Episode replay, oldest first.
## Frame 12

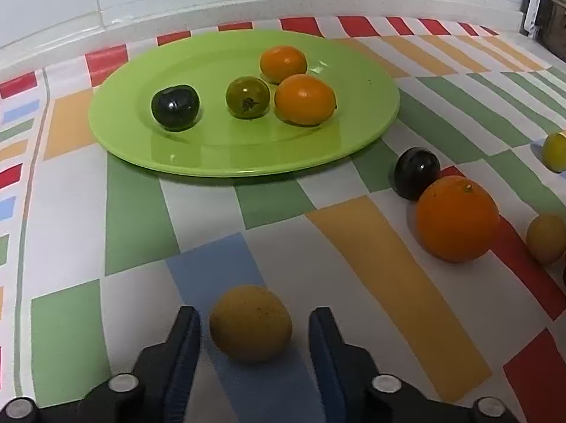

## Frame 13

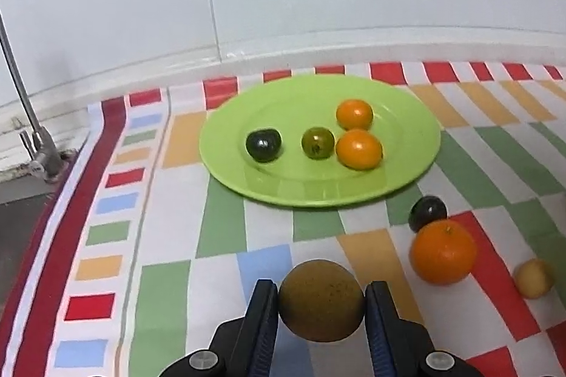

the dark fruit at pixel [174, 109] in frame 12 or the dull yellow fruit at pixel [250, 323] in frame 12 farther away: The dark fruit.
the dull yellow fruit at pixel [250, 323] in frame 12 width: 2.7cm.
